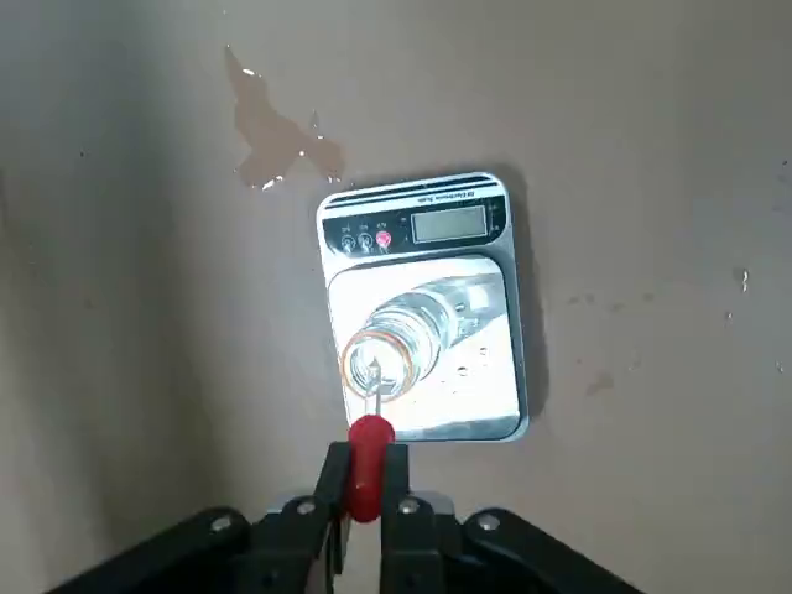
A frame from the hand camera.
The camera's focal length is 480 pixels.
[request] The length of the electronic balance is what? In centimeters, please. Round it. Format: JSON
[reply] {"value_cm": 20}
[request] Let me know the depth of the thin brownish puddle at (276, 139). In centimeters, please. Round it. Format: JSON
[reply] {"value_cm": 39}
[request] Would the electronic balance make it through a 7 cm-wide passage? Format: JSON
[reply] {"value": false}
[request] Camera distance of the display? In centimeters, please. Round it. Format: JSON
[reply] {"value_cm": 35}
